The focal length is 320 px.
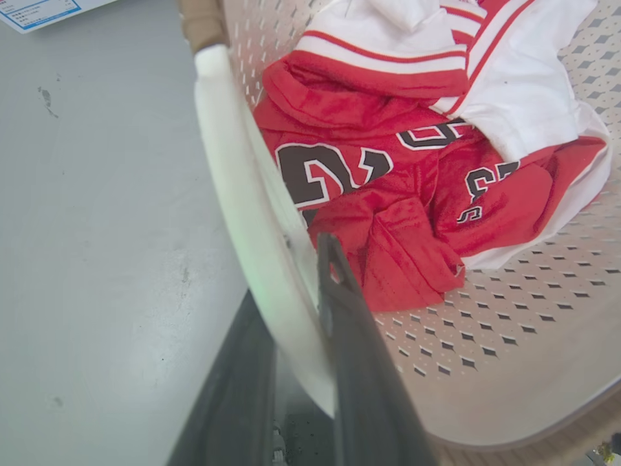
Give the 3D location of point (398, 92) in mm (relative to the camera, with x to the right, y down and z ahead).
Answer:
(55, -89, 198)

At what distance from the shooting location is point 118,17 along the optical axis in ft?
1.339

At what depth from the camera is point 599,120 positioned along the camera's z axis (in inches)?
9.08

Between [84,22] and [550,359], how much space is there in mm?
598

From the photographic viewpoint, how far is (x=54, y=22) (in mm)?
394

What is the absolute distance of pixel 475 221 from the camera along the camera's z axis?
21.5cm

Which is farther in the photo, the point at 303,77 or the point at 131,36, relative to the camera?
the point at 131,36

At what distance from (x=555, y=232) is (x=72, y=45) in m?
0.580

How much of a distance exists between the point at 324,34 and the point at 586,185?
21.4cm

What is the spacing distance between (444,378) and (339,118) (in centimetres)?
16.6

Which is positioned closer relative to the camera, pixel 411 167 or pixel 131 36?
pixel 411 167

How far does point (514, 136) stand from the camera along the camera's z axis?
204 millimetres

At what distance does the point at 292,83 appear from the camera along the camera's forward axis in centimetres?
20.5

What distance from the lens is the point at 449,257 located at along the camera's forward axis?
21.5cm

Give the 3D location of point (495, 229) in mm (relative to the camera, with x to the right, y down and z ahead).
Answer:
(126, -2, 215)

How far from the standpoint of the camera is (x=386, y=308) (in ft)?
0.697

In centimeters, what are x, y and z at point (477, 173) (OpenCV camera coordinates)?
(11.2, -4.0, 21.0)

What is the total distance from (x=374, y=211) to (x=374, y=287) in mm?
51

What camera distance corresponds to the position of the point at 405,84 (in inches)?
7.67

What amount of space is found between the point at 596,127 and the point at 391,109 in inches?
6.48

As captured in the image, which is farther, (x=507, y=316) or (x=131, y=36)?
(x=131, y=36)
